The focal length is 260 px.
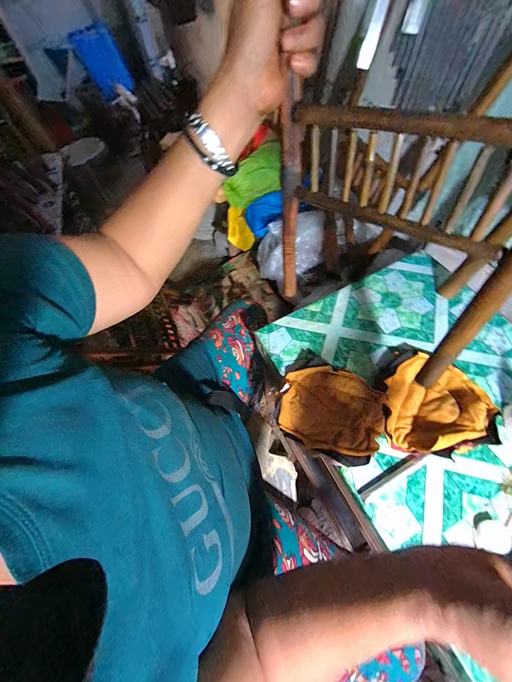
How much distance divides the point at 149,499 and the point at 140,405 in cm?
7.9

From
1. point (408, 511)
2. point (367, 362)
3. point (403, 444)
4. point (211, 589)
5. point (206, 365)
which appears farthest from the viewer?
point (206, 365)

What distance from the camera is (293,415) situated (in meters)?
0.402

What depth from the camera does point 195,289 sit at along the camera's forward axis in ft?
3.632

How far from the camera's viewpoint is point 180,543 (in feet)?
0.677

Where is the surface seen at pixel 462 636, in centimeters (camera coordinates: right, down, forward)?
(13.2, 18.8, 16.4)

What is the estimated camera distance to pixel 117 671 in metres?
0.144

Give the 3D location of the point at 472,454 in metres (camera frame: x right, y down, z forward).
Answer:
(0.313, 0.165, 0.372)

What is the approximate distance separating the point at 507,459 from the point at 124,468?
0.494m

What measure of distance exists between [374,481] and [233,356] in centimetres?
33.2

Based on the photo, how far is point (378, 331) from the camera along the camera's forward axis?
0.470m

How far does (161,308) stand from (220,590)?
0.821 metres

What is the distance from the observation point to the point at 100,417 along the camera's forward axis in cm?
20.4

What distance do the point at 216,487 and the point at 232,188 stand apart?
0.841 m

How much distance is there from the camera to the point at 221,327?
575 mm

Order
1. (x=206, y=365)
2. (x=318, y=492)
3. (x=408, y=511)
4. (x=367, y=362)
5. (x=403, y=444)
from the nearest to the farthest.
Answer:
1. (x=408, y=511)
2. (x=403, y=444)
3. (x=367, y=362)
4. (x=206, y=365)
5. (x=318, y=492)

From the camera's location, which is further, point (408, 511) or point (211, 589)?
point (408, 511)

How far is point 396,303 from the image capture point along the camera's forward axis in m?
0.495

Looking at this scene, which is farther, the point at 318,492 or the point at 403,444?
the point at 318,492

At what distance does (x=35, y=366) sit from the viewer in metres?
0.184

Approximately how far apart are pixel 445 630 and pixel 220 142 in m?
0.446

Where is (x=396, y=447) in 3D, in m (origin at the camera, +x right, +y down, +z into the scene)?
(0.209, 0.158, 0.382)

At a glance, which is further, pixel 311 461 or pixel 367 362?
pixel 311 461
